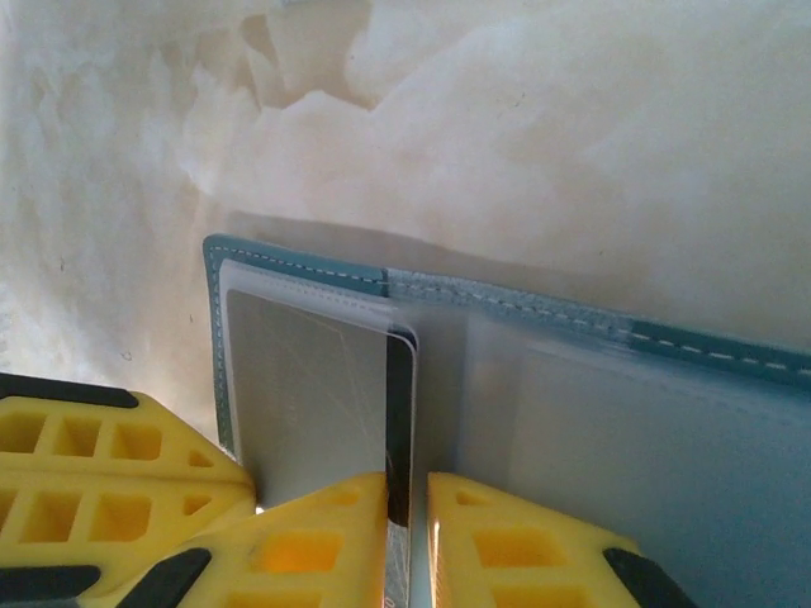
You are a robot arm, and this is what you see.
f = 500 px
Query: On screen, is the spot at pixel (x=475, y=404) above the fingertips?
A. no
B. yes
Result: B
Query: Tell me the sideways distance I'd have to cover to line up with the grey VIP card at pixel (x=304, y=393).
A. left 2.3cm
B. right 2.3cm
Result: A
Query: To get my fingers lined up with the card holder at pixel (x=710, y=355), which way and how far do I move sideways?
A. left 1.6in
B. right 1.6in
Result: B
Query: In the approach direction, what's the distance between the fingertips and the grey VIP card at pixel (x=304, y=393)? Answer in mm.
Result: 22mm
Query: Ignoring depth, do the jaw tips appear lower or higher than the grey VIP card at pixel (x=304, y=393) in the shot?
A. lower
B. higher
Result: A
